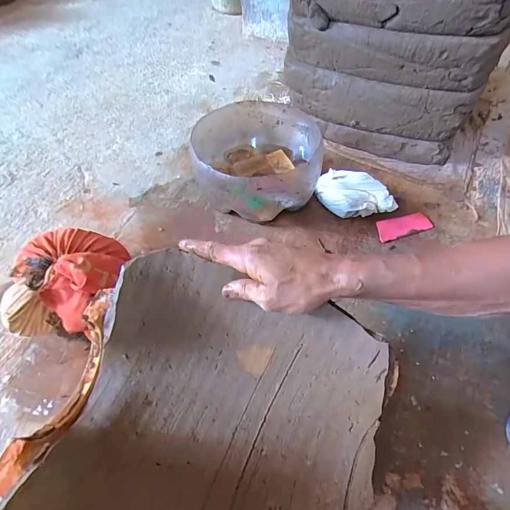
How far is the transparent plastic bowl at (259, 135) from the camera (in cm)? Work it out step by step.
Endpoints: (191, 161), (323, 161)
Real span ~ 26.3 cm
Apparent span = 323 - 191 = 132 px
Focal length ~ 350 px
Depth = focal length * real span / apparent span = 350 * 26.3 / 132 = 69.7 cm
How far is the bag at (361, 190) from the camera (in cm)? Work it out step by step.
Endpoints: (315, 194), (396, 202)
Real span ~ 15.7 cm
Apparent span = sqrt((396 - 315)**2 + (202 - 194)**2) = 81 px
Depth = focal length * real span / apparent span = 350 * 15.7 / 81 = 67.8 cm
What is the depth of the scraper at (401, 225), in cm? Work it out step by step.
Endpoints: (378, 233), (430, 220)
Real span ~ 10.4 cm
Apparent span = sqrt((430 - 378)**2 + (233 - 220)**2) = 54 px
Depth = focal length * real span / apparent span = 350 * 10.4 / 54 = 67.4 cm
